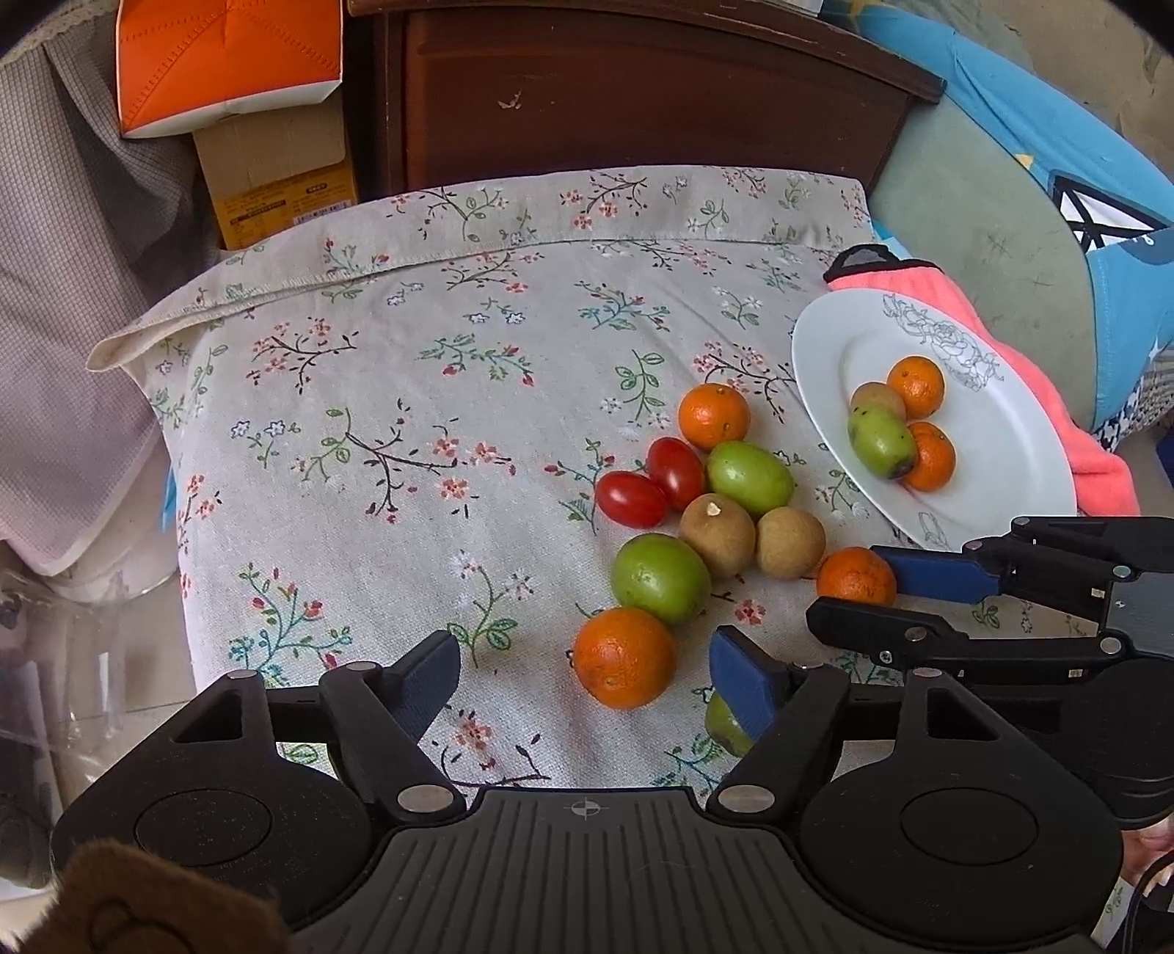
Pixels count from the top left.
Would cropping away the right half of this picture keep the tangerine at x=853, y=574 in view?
No
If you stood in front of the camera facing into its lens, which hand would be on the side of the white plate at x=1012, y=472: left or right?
Left
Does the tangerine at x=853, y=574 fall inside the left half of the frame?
No
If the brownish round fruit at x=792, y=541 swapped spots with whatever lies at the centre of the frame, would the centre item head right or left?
Right
